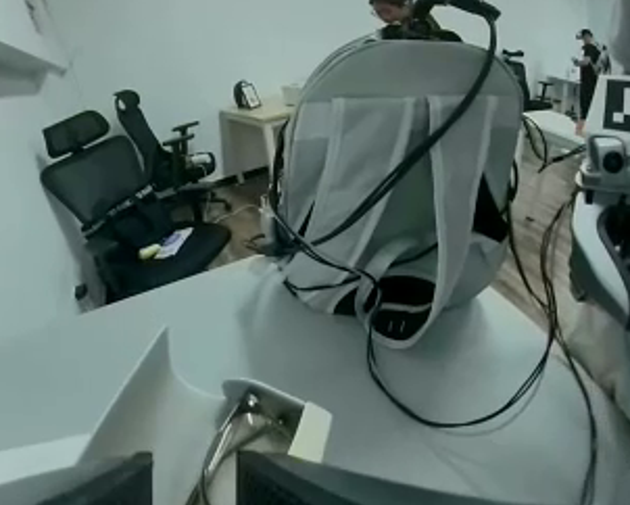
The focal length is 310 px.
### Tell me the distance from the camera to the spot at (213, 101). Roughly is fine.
2.65m

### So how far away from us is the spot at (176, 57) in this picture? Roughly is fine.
2.34m

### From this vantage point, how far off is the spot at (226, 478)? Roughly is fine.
0.11m

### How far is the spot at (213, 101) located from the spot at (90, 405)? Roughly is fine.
2.86m

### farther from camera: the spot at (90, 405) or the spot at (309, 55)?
the spot at (309, 55)

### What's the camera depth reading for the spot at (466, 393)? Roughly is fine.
0.41m

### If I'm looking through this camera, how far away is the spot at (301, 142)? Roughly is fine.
0.34m

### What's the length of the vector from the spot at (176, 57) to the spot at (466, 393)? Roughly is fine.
2.99m

